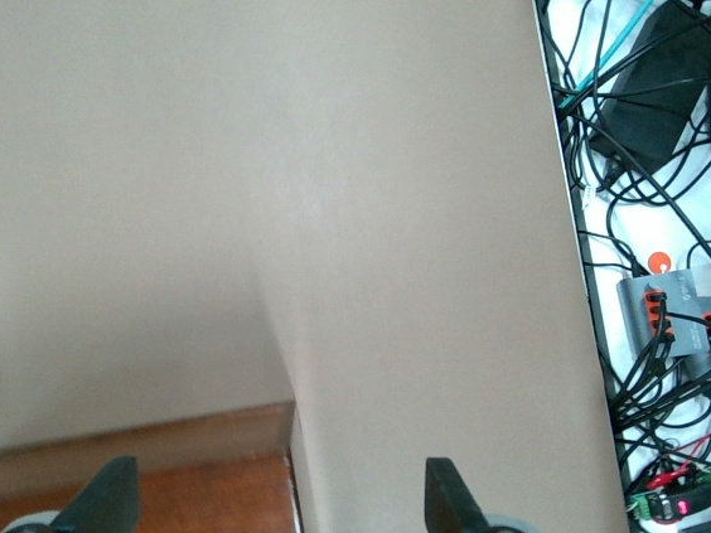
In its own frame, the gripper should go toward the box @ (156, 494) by 4 inches left and 4 inches down.
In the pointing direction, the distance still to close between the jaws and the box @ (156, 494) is 7 inches.
